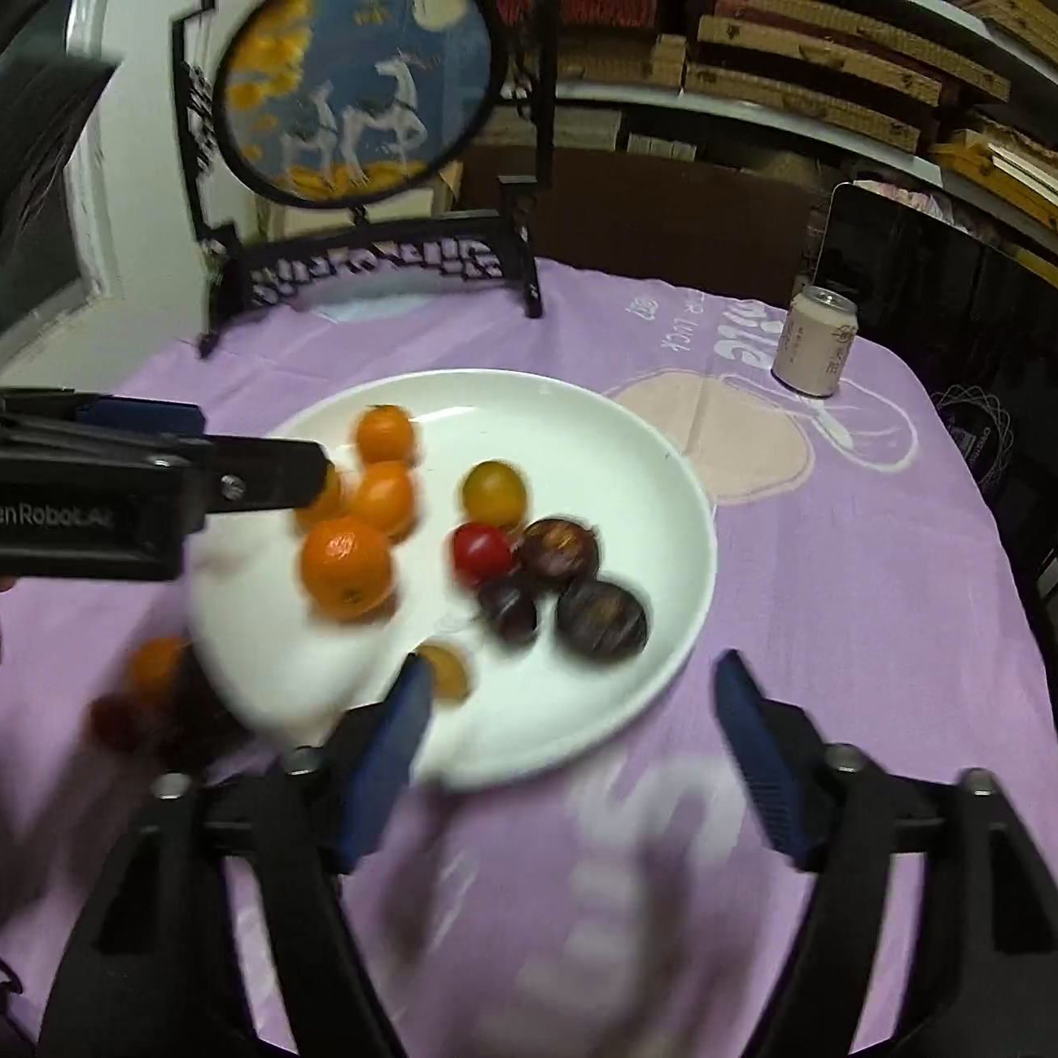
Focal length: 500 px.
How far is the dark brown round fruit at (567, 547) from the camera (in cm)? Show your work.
Real size ≈ 3.8 cm
Opposite edges: (521, 567), (596, 535)
Apparent size = √((596 - 521)² + (567 - 535)²) = 82 px
Depth = focal length · real size / apparent size = 500 · 3.8 / 82 = 23.2 cm
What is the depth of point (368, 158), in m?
0.37
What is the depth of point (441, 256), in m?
0.48
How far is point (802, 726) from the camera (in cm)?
8.5
